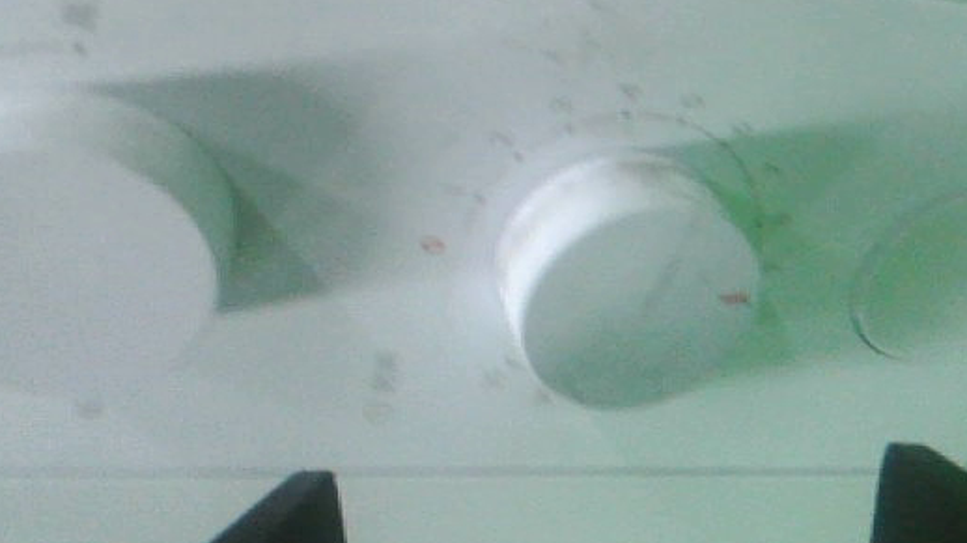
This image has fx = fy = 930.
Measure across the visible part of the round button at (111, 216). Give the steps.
Real size ~ 3.8 cm
Endpoints: (111, 99), (111, 392)
Apparent size = 392 - 99 = 293 px
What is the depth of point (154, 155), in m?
0.110
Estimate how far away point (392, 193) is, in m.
0.130
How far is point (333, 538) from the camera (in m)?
0.106
